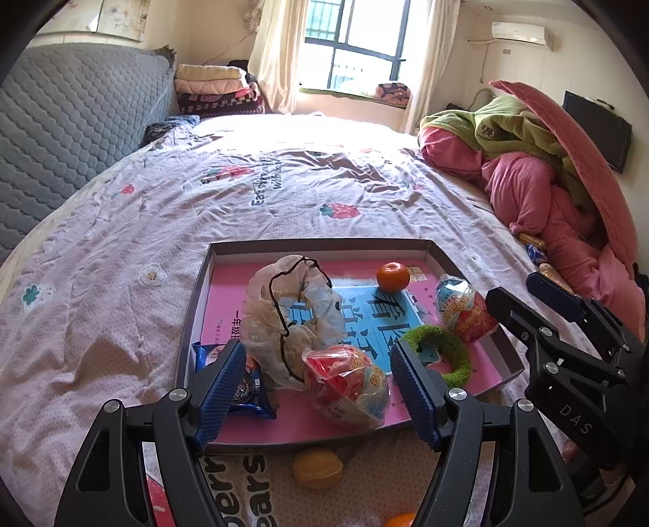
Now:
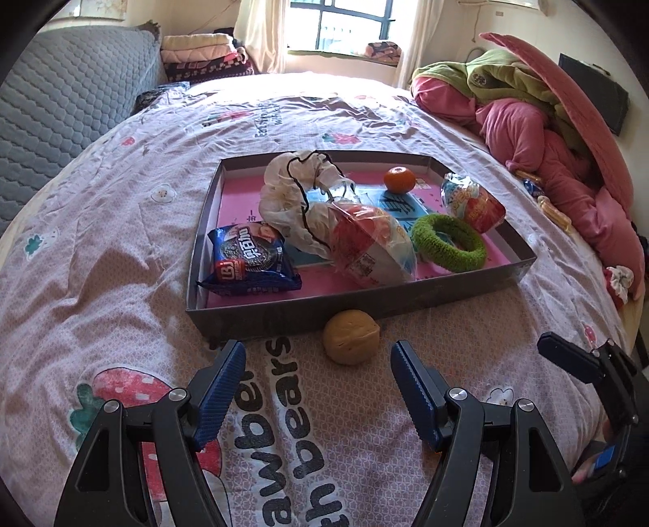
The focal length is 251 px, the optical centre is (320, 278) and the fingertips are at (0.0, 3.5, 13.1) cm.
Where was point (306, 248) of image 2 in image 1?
[283, 381]
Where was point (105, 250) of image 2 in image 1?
[97, 337]
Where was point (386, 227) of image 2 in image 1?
[359, 382]
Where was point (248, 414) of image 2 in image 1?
[227, 516]
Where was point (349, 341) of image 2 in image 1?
[313, 478]
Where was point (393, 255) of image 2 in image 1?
[362, 408]
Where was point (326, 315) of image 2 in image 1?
[297, 448]
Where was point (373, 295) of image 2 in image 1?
[339, 439]
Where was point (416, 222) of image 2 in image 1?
[404, 334]
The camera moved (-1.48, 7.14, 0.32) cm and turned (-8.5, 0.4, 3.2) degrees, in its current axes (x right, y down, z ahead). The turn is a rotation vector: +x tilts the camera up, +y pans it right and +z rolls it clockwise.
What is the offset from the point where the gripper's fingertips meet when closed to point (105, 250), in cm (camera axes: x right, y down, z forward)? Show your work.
Match in image 1: (97, 337)
Lens distortion: too large to triangulate
Depth ≈ 17.3 cm
Right of the camera ≈ -20.6 cm
Down from the camera ≈ -2.6 cm
Offset = (right, down, depth) − fingertips = (-20.6, -2.6, 17.3) − (0.0, 3.5, 13.1) = (-20.6, -6.1, 4.2) cm
Is that point where the fingertips would close? no
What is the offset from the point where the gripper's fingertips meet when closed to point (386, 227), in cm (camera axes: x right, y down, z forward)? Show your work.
Match in image 1: (359, 382)
Lens distortion: small
Corrected for the turn = (359, 382) rotated by (8.5, -0.4, -3.2) degrees = (360, 338)
Shift in y = 338 − 227 = 111 px
Pixels from centre = 338 − 278 = 60 px
Depth = (focal length × move down − pixels from centre × move ahead) ÷ shift = (251 × 7.14 − 60 × 0.32) ÷ 111 = (1792.14 − 19.2) ÷ 111 = 1772.94 ÷ 111 = 16.0 cm
Right of the camera ≈ 4.4 cm
Down from the camera ≈ -3.3 cm
Offset = (right, down, depth) − fingertips = (4.4, -3.3, 16.0) − (0.0, 3.5, 13.1) = (4.4, -6.8, 2.9) cm
Is that point where the fingertips would close? no
